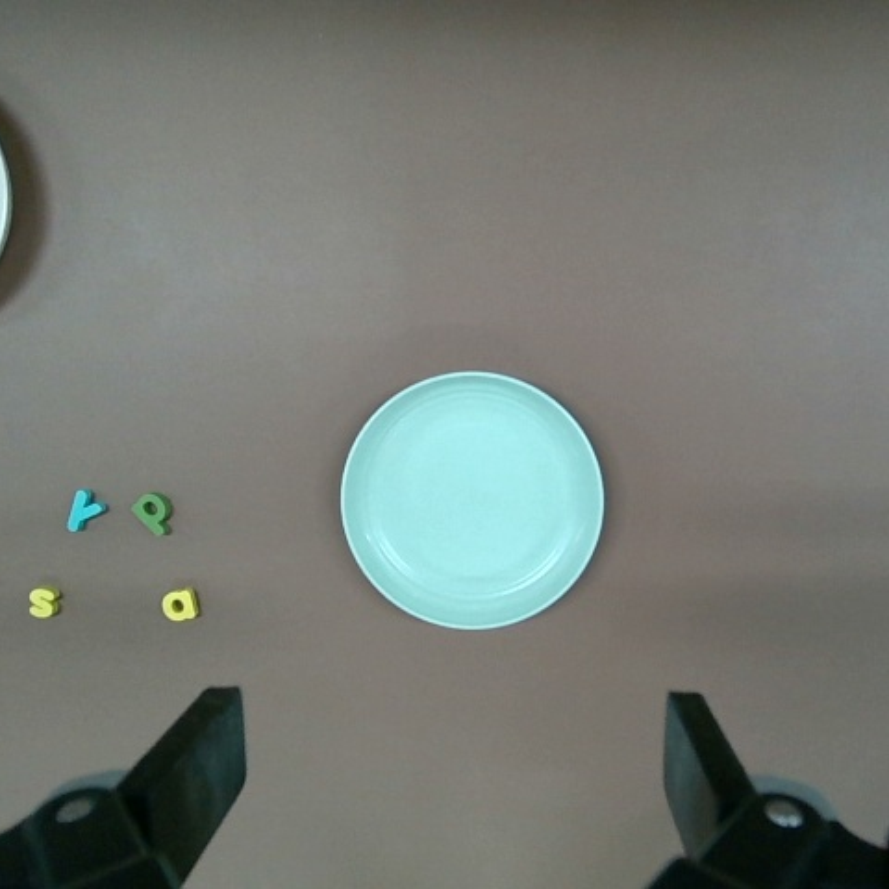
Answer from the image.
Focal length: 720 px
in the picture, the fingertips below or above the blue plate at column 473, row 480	below
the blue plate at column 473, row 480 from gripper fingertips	399 millimetres
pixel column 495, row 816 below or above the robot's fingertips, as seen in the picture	below
